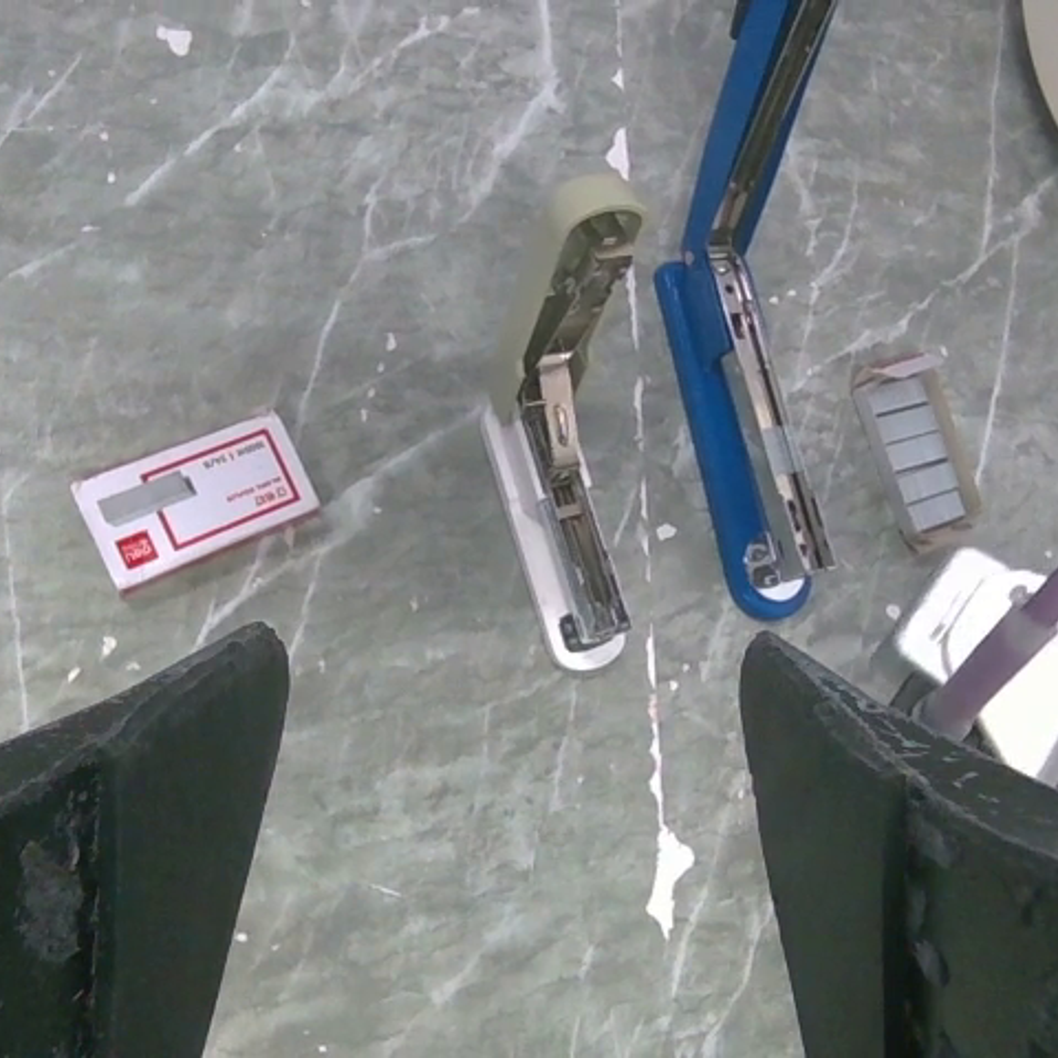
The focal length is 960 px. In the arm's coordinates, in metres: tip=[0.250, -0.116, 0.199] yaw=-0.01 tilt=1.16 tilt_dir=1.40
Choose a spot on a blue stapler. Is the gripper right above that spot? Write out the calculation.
Blue stapler: pixel (761, 505)
Spot straight below the gripper: (327, 709)
Error right in the picture ≈ 0.161 m
Error up in the picture ≈ 0.085 m
Picture right, in the arm's axes = (cos(yaw), sin(yaw)) = (cos(-0.01), sin(-0.01)) = (1.000, -0.010)
Picture up, in the arm's axes = (-sin(yaw), cos(yaw)) = (0.010, 1.000)
Move = error right × picture right + error up × picture up = 0.161 × (1.000, -0.010) + 0.085 × (0.010, 1.000) = (0.162, 0.083) m
Goal = tip + move = (0.250, -0.116) + (0.162, 0.083) = (0.412, -0.033) m
Length of the move = √(0.162² + 0.083²) = 0.182 m
Lined up (within 0.02 m)? 0.182 ≥ 0.02, so no
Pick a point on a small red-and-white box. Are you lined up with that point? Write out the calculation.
Small red-and-white box: pixel (197, 497)
Spot straight below the gripper: (327, 709)
Error right in the picture ≈ -0.050 m
Error up in the picture ≈ 0.065 m
Picture right, in the arm's axes = (cos(yaw), sin(yaw)) = (cos(-0.01), sin(-0.01)) = (1.000, -0.010)
Picture up, in the arm's axes = (-sin(yaw), cos(yaw)) = (0.010, 1.000)
Move = error right × picture right + error up × picture up = -0.050 × (1.000, -0.010) + 0.065 × (0.010, 1.000) = (-0.049, 0.066) m
Goal = tip + move = (0.250, -0.116) + (-0.049, 0.066) = (0.201, -0.050) m
Length of the move = √((-0.049)² + 0.066²) = 0.082 m
Lined up (within 0.02 m)? 0.082 ≥ 0.02, so no
